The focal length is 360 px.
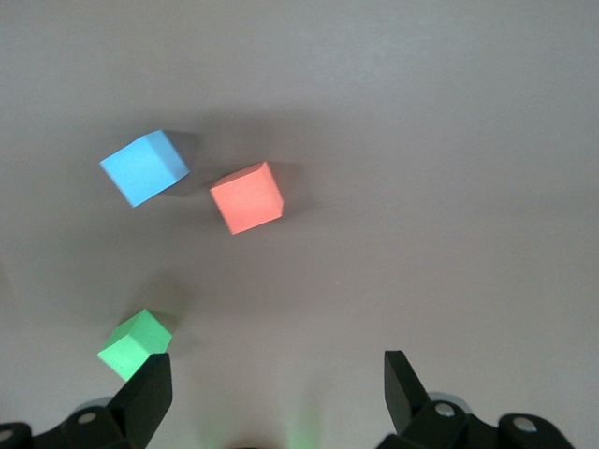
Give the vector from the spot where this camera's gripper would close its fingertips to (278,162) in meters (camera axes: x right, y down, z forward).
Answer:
(-0.018, -0.140, 0.293)

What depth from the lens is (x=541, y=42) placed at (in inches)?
16.07

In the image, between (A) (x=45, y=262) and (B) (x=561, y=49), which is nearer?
(B) (x=561, y=49)

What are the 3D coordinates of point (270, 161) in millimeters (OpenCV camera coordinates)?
(-40, -81, 456)

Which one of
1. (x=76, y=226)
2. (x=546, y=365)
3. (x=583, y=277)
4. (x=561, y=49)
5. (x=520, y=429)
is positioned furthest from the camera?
(x=546, y=365)

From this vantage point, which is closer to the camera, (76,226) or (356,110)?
(356,110)

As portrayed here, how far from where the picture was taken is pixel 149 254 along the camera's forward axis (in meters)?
0.50

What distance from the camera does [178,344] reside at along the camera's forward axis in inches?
21.94

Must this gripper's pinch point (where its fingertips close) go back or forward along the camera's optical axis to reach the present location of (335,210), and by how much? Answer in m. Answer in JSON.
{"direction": "forward", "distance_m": 0.317}

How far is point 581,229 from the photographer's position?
0.49m

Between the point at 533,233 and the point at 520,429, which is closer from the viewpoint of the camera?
the point at 520,429

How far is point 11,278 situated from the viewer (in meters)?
0.51

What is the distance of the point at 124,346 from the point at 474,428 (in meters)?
0.49

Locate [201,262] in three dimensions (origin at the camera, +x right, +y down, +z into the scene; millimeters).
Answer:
(-140, 51, 506)

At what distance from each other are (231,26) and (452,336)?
0.53 m

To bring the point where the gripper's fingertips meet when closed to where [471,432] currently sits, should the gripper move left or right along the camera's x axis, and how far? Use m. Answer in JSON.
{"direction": "right", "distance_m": 0.058}

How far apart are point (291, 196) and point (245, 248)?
9.7 cm

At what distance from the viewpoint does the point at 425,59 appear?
41.4 cm

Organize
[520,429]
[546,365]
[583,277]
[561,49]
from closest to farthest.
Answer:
[520,429]
[561,49]
[583,277]
[546,365]

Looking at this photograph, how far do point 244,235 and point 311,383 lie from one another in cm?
27.9

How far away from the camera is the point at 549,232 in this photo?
19.43 inches

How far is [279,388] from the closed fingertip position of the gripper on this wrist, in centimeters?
47.6

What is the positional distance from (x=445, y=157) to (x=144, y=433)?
1.436 feet

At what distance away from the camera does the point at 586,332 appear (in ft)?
1.82

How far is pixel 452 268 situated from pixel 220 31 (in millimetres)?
428

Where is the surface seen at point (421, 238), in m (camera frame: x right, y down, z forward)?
(0.165, 0.016, 0.496)

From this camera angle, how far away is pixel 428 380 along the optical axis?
0.59 meters
